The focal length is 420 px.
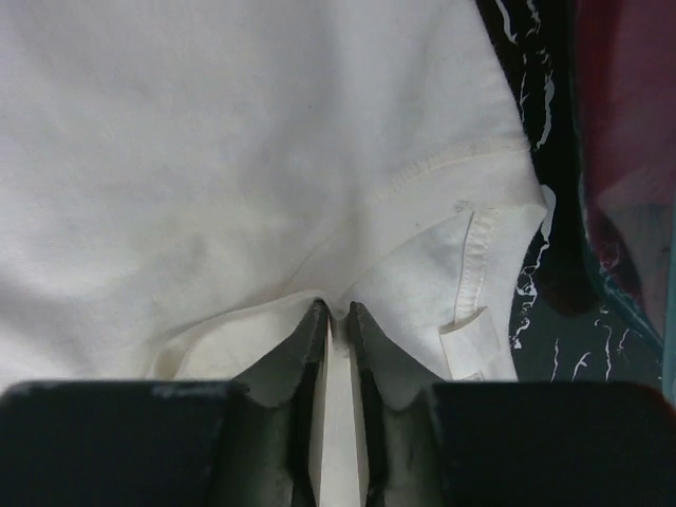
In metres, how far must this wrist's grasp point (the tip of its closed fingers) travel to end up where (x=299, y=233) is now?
0.03

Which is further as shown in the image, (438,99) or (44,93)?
(438,99)

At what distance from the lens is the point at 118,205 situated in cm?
13.2

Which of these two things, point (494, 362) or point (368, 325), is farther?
point (494, 362)

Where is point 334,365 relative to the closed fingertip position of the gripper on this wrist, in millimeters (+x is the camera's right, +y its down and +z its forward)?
(-2, 26, 24)

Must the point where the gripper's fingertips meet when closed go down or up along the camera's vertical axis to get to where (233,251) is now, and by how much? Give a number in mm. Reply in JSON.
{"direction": "up", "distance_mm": 22}

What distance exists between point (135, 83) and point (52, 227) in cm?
5.3

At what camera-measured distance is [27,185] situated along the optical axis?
4.89 inches

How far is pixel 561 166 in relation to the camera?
167 millimetres

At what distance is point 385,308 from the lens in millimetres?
167

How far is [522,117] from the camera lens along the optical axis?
5.99 inches

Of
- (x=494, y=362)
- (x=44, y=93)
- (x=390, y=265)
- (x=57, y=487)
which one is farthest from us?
(x=494, y=362)

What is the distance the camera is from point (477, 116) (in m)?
0.14

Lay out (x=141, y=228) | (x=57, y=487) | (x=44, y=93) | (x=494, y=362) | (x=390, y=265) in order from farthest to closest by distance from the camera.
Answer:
1. (x=494, y=362)
2. (x=390, y=265)
3. (x=141, y=228)
4. (x=44, y=93)
5. (x=57, y=487)

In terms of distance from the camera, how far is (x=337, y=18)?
0.12 metres

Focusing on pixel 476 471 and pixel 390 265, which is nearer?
pixel 476 471

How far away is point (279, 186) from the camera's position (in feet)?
0.47

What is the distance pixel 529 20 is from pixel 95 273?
0.559ft

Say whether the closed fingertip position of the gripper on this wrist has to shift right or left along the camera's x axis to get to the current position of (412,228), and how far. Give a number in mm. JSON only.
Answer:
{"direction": "right", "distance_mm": 28}

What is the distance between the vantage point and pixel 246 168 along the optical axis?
0.14 metres

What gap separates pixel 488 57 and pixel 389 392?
0.12 meters

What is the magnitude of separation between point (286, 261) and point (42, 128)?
0.278 feet

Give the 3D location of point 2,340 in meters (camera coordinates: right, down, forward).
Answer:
(-0.113, 0.028, 0.136)

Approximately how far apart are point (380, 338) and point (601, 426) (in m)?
0.07

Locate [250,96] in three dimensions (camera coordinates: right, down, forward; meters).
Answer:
(-0.029, -0.051, 0.129)

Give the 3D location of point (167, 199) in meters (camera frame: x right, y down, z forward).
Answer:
(-0.058, -0.019, 0.136)
